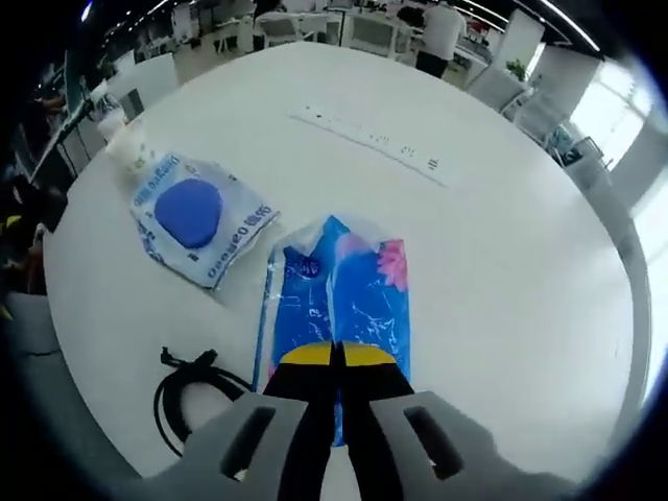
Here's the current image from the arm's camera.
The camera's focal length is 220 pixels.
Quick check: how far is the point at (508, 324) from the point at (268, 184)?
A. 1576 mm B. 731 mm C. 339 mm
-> C
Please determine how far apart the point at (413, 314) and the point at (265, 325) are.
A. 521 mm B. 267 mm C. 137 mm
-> C
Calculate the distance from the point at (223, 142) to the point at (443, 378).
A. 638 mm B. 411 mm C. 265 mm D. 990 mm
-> B
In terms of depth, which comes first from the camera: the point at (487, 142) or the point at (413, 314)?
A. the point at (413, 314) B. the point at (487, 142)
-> A
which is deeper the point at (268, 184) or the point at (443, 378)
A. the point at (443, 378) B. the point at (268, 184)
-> B
